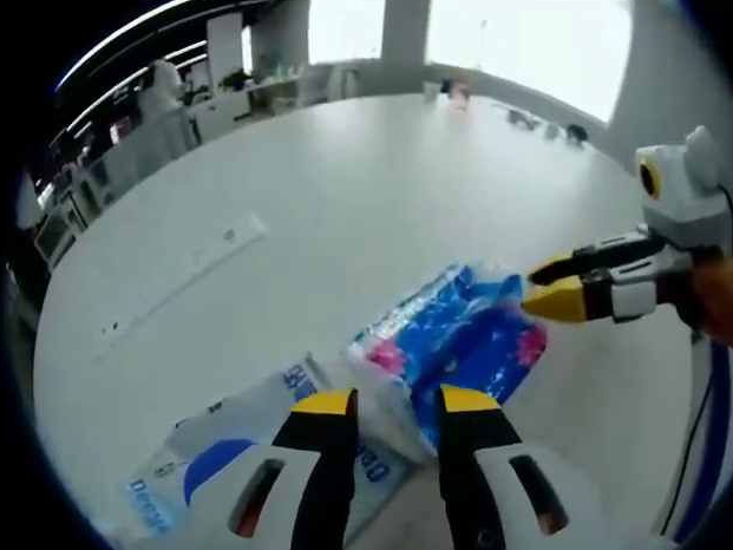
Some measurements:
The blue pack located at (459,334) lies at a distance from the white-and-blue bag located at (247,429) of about 0.154 m.
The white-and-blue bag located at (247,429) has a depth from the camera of 0.127 m.
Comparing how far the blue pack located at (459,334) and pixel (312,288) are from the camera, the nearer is the blue pack located at (459,334).
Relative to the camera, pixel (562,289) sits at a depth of 0.122 m.
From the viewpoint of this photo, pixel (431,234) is 0.259 m away.
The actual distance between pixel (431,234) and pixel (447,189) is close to 0.107 m.
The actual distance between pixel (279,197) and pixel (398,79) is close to 2.654 m.
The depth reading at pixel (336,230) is 0.265 m.
